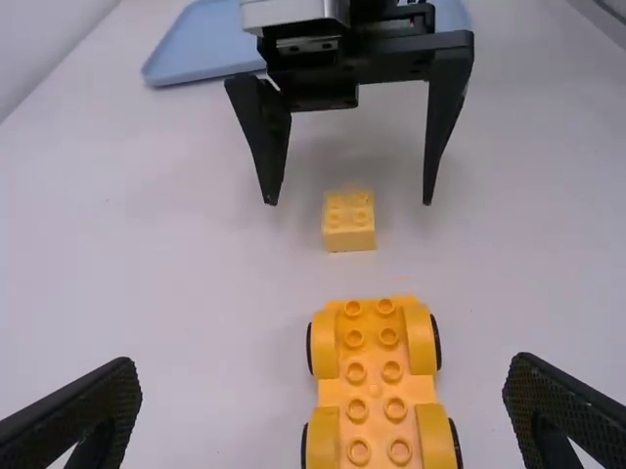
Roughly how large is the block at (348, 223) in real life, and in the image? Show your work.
True size ~ 3.9 cm
Opposite edges: (346, 191), (350, 250)
Size in the image = sqrt((350 - 346)**2 + (250 - 191)**2) = 59 px
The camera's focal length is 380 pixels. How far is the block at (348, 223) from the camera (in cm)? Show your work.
Distance = focal length * true size / size in the image = 380 * 3.9 / 59 = 25.1 cm
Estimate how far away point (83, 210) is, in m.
0.32
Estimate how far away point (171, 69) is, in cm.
45.5
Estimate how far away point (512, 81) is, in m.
0.34
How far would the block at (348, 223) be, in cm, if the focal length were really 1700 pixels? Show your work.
Distance = focal length * true size / size in the image = 1700 * 3.9 / 59 = 112.4 cm
